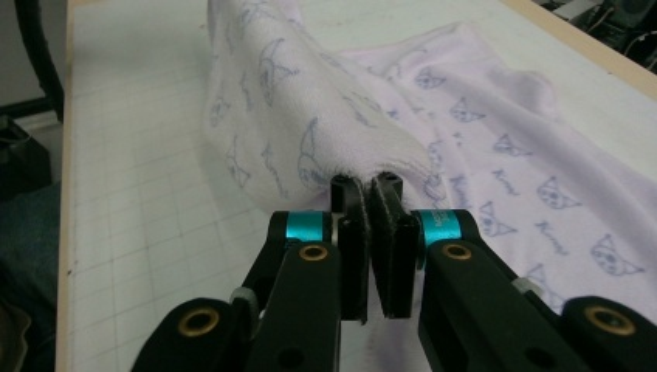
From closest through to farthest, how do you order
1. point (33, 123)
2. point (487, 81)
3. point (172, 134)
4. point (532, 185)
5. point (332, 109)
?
point (332, 109), point (532, 185), point (172, 134), point (487, 81), point (33, 123)

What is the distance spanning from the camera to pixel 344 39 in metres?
0.377

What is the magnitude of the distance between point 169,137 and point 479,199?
0.846 feet

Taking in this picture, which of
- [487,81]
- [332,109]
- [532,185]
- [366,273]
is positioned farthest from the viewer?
[487,81]

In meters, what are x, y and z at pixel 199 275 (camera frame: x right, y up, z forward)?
(-0.083, -0.058, 0.217)

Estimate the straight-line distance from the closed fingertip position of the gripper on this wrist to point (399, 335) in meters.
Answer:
0.118

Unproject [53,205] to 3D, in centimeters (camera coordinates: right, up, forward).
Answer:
(-27.8, -2.0, 33.9)

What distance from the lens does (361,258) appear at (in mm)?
82

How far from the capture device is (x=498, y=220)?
236 millimetres

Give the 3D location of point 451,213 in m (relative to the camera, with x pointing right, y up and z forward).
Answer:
(0.032, -0.007, 0.086)

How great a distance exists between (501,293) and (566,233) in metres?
0.219

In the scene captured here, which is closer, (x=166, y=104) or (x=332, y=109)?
(x=332, y=109)

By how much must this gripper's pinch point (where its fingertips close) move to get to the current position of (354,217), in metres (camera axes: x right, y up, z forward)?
(-0.002, -0.001, -0.029)

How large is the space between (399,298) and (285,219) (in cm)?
3.5

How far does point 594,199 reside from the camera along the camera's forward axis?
0.802ft

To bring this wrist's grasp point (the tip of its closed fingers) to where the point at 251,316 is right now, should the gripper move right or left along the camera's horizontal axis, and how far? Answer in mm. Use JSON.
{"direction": "left", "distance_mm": 23}

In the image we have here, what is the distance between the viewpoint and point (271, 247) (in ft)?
0.269

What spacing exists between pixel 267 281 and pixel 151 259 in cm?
18.5

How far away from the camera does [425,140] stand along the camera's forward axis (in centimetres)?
28.2

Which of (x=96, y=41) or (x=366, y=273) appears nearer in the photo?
(x=366, y=273)

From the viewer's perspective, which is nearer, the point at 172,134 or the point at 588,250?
the point at 588,250

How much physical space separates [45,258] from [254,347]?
1.204 feet

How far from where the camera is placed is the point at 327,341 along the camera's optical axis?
4.9cm

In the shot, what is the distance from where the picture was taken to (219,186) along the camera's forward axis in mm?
258

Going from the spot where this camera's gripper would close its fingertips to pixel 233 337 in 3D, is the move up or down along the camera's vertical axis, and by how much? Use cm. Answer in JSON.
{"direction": "down", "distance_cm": 1.8}

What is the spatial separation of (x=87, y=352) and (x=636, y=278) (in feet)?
1.096

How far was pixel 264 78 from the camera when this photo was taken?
0.166 meters
